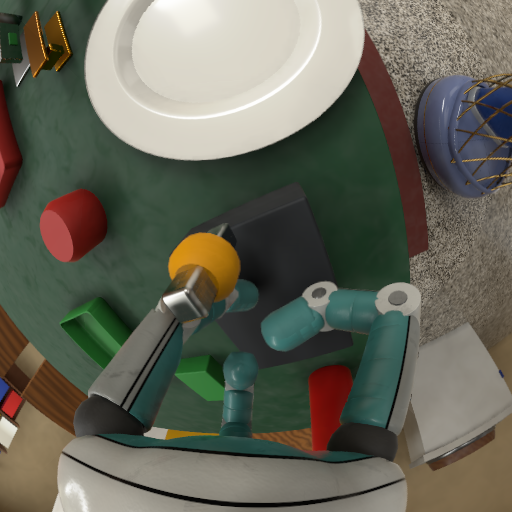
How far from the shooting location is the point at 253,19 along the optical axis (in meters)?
0.100

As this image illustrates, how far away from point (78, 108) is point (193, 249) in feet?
0.736

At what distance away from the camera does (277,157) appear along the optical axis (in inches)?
6.34

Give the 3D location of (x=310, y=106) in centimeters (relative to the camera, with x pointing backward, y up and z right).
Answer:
(-12.5, 10.1, 3.7)

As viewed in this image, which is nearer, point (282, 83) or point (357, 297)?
point (357, 297)

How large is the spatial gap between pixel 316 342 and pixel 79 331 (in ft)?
1.265

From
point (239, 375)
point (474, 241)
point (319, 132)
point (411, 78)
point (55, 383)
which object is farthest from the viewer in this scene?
point (474, 241)

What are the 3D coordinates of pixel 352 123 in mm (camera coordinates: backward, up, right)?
(-141, 102, 75)

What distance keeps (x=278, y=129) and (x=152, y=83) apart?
11.2 centimetres

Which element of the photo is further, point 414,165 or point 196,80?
point 414,165

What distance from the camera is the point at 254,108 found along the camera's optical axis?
5.15 inches

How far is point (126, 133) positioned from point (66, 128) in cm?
10.3

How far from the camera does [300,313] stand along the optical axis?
0.087 metres

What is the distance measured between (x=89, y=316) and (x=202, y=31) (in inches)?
15.42

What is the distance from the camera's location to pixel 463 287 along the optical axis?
1071mm

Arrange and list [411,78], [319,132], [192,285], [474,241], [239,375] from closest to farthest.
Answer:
[192,285]
[239,375]
[319,132]
[411,78]
[474,241]

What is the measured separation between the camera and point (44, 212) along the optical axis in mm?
143

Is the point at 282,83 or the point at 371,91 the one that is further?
the point at 371,91

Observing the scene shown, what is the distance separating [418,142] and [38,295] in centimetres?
131.5

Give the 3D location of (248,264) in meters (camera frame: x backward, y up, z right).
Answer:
(-0.131, -0.005, -0.004)

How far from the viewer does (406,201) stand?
857mm

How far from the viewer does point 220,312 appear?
0.329ft

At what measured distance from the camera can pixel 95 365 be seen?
15.01 inches
